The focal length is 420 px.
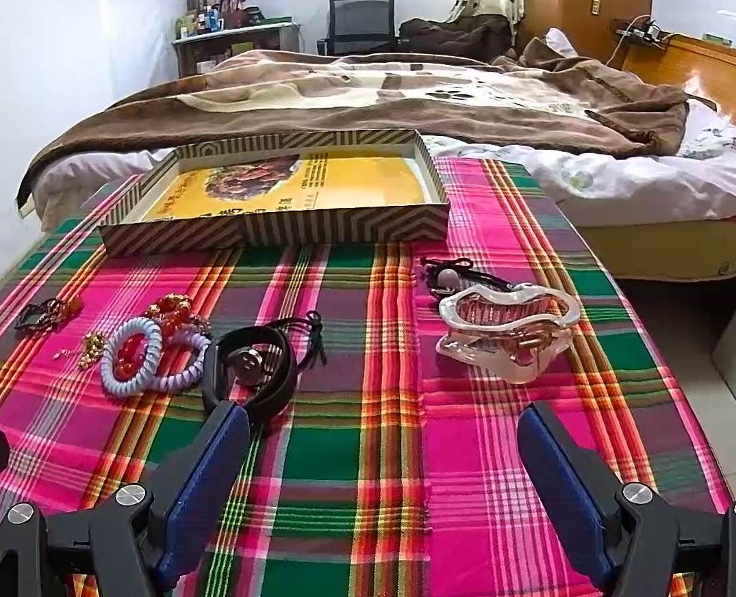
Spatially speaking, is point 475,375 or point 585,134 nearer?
point 475,375

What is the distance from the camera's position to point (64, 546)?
55mm

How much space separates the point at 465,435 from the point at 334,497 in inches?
2.92

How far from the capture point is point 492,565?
0.149 meters

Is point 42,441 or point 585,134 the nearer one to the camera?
point 42,441

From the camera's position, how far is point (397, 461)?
19.5 centimetres

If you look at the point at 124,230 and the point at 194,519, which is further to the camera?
the point at 124,230

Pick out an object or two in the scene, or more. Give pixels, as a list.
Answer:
- clear dish [510, 329]

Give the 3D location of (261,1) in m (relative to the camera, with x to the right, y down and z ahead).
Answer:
(-0.741, -2.029, 2.295)

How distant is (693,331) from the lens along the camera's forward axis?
3.126 ft

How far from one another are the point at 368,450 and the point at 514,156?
2.106ft

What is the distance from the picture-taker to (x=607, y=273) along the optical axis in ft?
1.042

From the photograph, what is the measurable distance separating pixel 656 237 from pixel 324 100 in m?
0.858

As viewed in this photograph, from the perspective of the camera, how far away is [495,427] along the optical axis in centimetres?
20.8

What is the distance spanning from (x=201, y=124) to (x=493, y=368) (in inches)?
34.40

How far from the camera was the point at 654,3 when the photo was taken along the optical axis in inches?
55.37

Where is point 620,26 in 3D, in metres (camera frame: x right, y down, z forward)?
(1.300, -1.421, 1.552)

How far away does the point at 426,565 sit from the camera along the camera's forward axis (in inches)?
5.97
